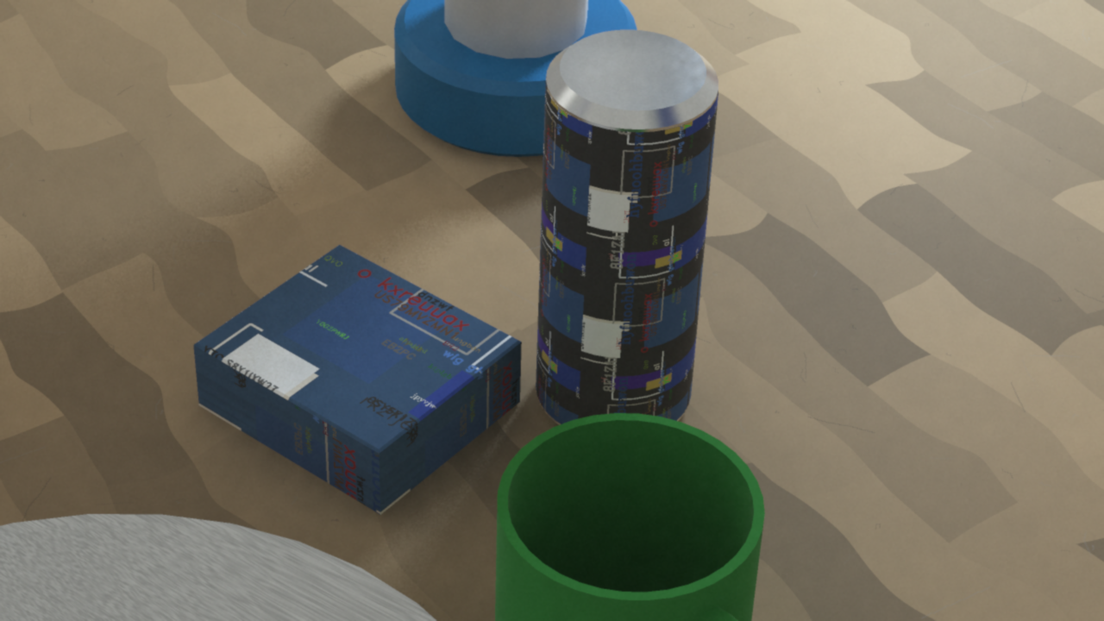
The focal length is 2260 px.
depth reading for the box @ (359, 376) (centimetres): 73.7
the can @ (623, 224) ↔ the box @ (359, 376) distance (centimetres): 10.6
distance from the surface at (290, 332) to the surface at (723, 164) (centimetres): 21.2
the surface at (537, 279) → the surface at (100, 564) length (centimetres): 21.2
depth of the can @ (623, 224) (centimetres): 69.5
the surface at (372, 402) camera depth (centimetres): 72.7
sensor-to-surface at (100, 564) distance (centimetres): 68.4
